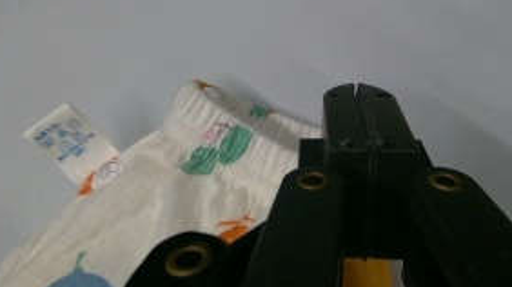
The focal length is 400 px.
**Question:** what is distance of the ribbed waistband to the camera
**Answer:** 14.2 cm, roughly.

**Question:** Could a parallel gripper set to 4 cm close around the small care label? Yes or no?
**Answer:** yes

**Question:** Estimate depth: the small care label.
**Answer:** 16.1 cm or so.

